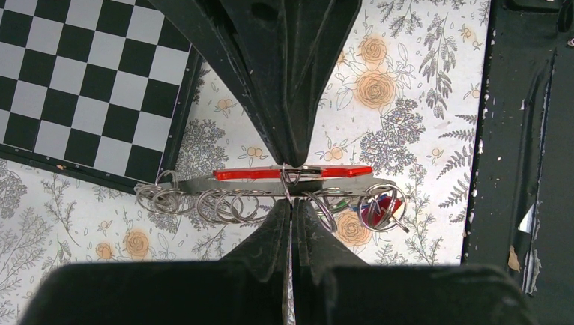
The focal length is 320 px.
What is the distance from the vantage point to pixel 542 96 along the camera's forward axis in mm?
314

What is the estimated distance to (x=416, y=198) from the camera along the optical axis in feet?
1.076

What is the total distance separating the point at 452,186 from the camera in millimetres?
324

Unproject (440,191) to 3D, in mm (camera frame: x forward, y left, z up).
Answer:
(325, -159, -30)

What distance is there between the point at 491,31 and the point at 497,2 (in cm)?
3.0

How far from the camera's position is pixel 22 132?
0.360 m

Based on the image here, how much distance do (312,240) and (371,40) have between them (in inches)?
11.84

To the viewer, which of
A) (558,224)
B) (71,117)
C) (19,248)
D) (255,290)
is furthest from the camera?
(19,248)

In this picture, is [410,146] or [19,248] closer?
[410,146]

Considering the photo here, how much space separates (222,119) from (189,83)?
50mm

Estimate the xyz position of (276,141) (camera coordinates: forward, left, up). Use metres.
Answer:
(0.135, 0.004, 0.009)

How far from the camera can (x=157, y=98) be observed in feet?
1.125

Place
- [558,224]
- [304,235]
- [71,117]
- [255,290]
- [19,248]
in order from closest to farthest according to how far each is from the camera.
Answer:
1. [255,290]
2. [304,235]
3. [558,224]
4. [71,117]
5. [19,248]

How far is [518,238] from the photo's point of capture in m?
0.313

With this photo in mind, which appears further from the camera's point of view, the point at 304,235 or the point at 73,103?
the point at 73,103

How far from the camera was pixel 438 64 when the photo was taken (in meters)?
0.329

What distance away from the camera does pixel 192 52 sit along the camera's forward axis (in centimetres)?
33.9

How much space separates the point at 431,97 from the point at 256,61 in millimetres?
279

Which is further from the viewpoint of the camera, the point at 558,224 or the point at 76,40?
the point at 76,40

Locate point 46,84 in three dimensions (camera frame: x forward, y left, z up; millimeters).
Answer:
(358, 260, 85)

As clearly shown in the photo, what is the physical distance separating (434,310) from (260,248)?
0.202ft

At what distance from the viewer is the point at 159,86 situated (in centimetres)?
34.3

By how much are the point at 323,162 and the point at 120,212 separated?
9.16 inches
